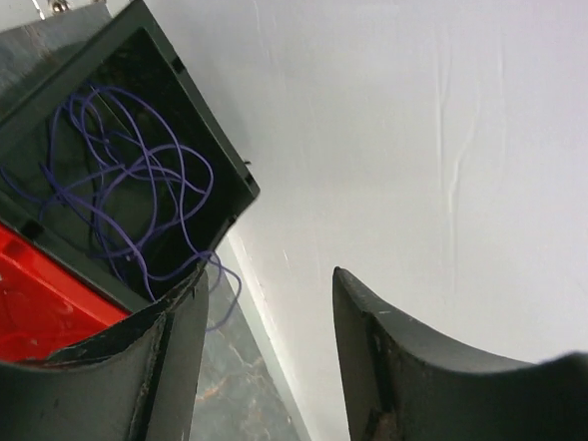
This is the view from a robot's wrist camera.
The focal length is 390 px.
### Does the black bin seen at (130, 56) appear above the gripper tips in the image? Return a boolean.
True.

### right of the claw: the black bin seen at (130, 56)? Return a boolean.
False

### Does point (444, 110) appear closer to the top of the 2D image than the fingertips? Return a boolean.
True.

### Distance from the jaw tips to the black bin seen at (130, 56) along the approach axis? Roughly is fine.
Approx. 12 centimetres.

